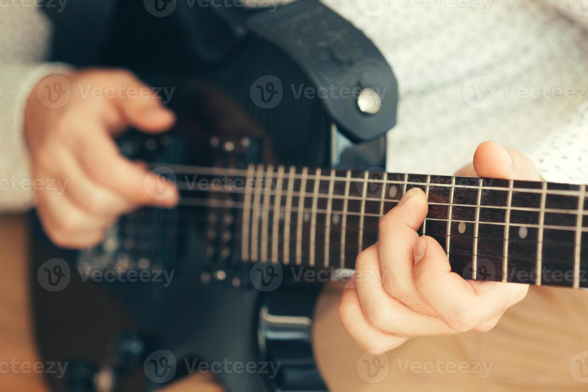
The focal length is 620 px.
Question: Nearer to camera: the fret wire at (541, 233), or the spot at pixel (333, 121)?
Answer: the fret wire at (541, 233)

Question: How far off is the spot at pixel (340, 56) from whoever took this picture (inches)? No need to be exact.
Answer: 16 inches

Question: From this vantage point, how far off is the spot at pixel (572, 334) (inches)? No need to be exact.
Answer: 15 inches

